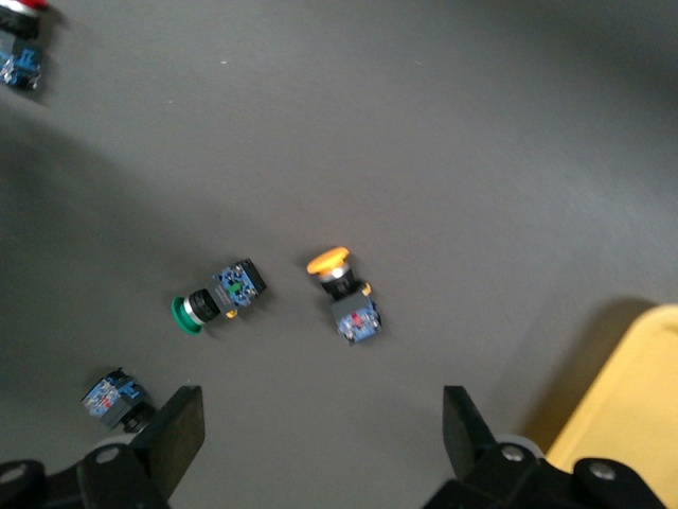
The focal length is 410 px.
**Point [87, 459] or point [247, 17], farther from camera?**
point [247, 17]

**I want to know how far point [593, 183] is from the camera. I need it in inches. No need to be exact.**
approx. 14 inches

**Estimate how far from the lens point [611, 261] is. I need it in inches. No need to be exact.**
approx. 14 inches

**How much distance separates the camera from point [390, 217]? I need it in inches. No need to be exact.**
approx. 14 inches

**the depth at point [345, 355]? I need it in inches. No need to be exact.**
approx. 15 inches

